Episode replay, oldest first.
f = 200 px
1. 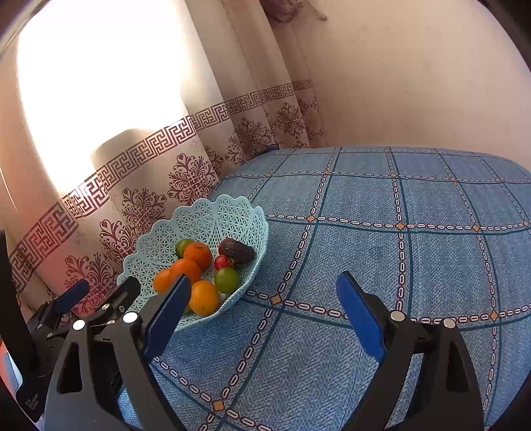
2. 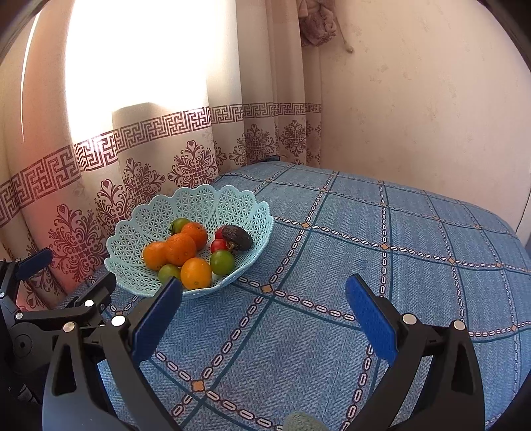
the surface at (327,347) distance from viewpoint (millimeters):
158
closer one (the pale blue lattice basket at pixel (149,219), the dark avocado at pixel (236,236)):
dark avocado
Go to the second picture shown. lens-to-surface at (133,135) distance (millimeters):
339
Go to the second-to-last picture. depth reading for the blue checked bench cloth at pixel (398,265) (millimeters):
188
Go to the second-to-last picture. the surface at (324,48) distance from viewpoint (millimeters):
725
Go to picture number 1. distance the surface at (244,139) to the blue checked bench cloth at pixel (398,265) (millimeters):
572
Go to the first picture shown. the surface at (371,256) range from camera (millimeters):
210
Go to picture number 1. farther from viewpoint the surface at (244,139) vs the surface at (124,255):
surface at (244,139)
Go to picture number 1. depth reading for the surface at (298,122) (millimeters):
713
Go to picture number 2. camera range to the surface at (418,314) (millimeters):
164
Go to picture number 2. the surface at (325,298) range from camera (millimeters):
204
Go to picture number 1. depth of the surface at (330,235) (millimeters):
253
